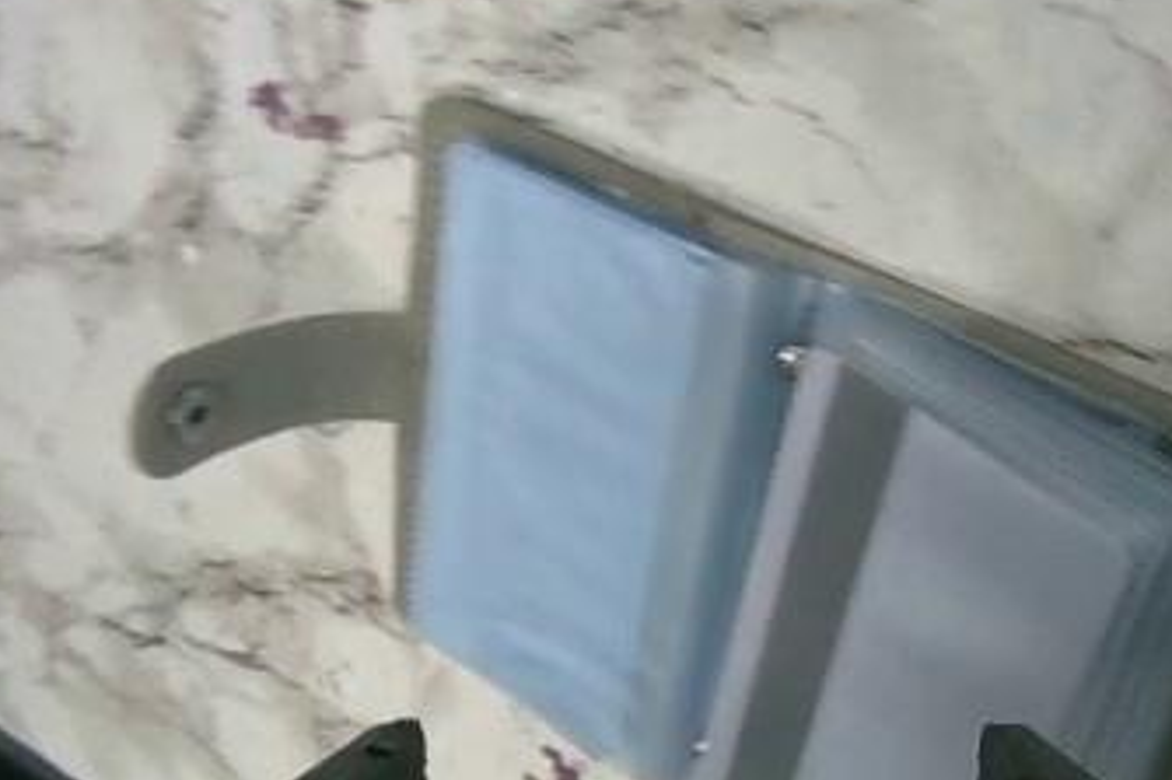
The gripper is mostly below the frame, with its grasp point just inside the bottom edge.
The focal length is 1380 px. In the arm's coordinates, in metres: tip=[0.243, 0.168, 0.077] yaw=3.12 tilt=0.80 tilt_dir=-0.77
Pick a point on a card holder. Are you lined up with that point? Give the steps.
Card holder: at (722, 466)
Going straight down, the gripper lands at: (905, 626)
Offset right in the picture ~ -0.037 m
Offset up in the picture ~ 0.013 m
Picture right, in the arm's axes = (cos(yaw), sin(yaw)) = (cos(3.12), sin(3.12)) = (-1.000, 0.022)
Picture up, in the arm's axes = (-sin(yaw), cos(yaw)) = (-0.022, -1.000)
Move = offset right * picture right + offset up * picture up = -0.037 * (-1.000, 0.022) + 0.013 * (-0.022, -1.000) = (0.037, -0.014) m
Goal = tip + move = (0.243, 0.168) + (0.037, -0.014) = (0.280, 0.154) m
Length of the move = sqrt(0.037**2 + (-0.014)**2) = 0.040 m
Lined up (within 0.02 m)? 0.040 >= 0.02, so no
